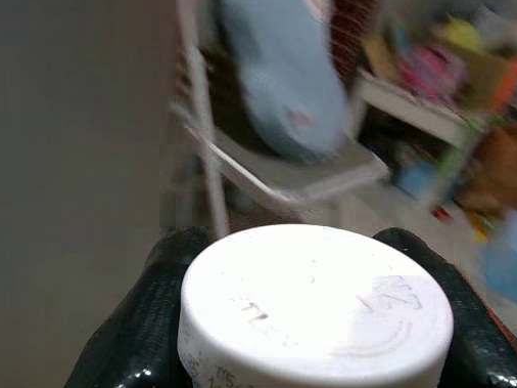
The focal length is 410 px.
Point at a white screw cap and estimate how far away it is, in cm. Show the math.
Position in the image: (314, 324)
Edge pixels: (177, 348), (449, 348)
Apparent size = 449 - 177 = 272 px
Physical size ≈ 3.8 cm
Distance = focal length · physical size / apparent size = 410 · 3.8 / 272 = 5.7 cm
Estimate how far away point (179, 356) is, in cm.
6.0
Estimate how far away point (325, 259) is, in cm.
6.9
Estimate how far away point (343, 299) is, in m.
0.061
